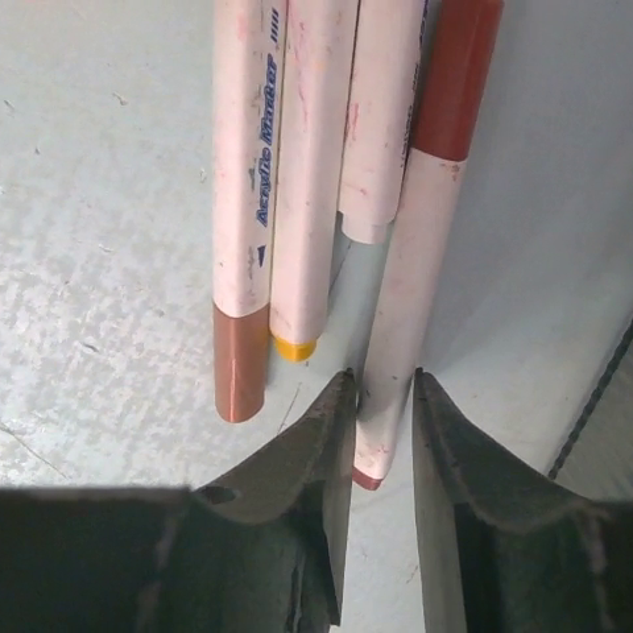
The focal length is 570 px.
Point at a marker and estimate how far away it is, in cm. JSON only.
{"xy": [467, 62], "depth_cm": 10.6}
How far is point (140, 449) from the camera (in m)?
0.151
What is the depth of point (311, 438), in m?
0.097
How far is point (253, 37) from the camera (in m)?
0.099
